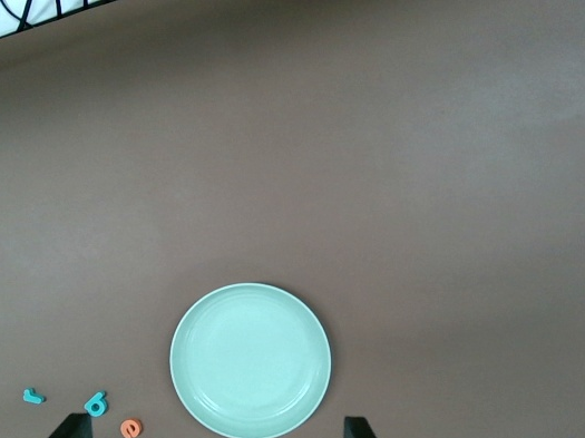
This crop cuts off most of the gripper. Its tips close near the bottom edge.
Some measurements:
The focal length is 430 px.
**What direction, left or right, puts the gripper in line with the blue plate at column 251, row 357?**
right

**What distance along the pointing axis separates the jaws from the blue plate at column 251, row 357?**
approx. 377 mm

